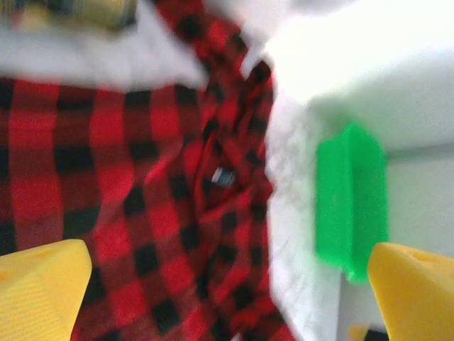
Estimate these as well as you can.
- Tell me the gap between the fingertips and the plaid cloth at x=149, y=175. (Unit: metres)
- approx 0.297 m
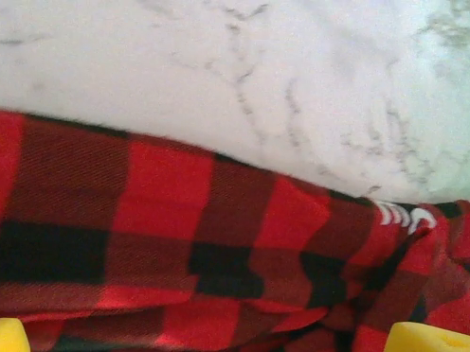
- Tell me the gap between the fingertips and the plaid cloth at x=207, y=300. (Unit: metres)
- approx 0.075 m
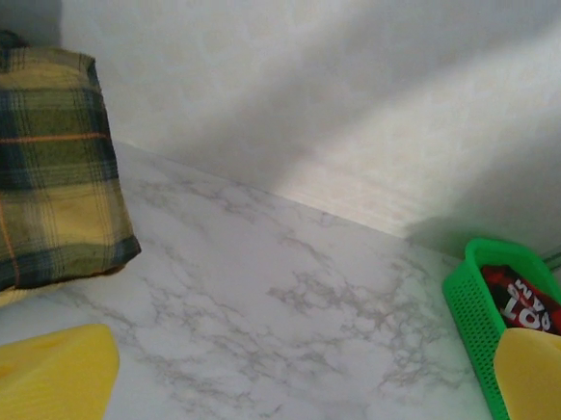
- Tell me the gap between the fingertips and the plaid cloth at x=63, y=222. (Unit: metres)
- approx 0.287 m
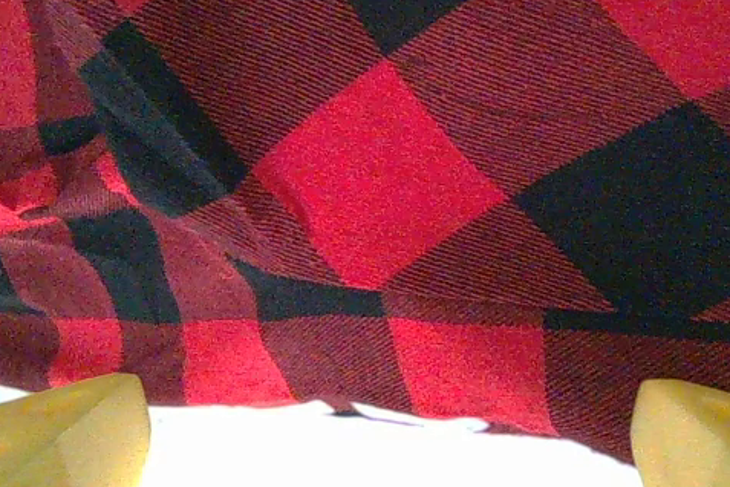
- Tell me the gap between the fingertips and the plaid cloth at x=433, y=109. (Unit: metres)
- approx 0.056 m
